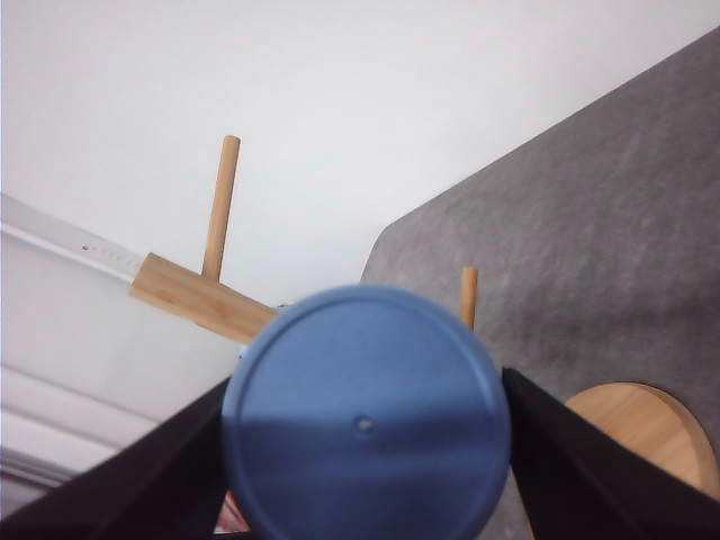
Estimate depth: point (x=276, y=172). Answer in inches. 40.8 in.
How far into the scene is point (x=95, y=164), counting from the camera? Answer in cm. 136.1 cm.
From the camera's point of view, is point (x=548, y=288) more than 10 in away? Yes.
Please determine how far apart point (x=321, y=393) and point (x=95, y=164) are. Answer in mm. 1487 mm.
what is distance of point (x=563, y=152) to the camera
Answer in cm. 60.9 cm.
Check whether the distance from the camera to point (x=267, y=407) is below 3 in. No.
